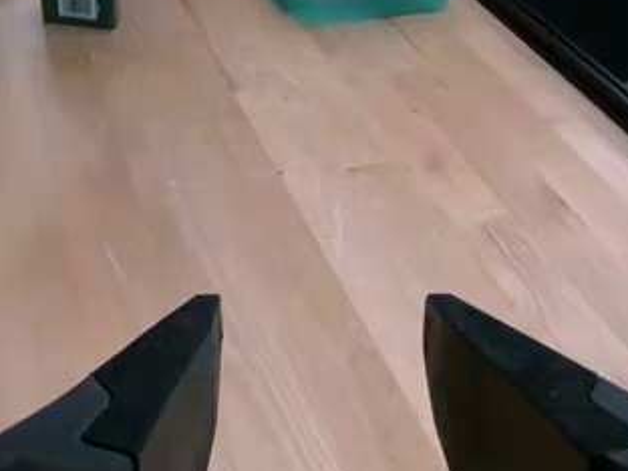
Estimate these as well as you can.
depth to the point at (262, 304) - 35.2 cm
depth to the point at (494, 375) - 8.0 cm
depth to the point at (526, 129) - 51.6 cm
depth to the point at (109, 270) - 34.6 cm
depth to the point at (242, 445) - 29.7 cm
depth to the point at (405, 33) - 59.0 cm
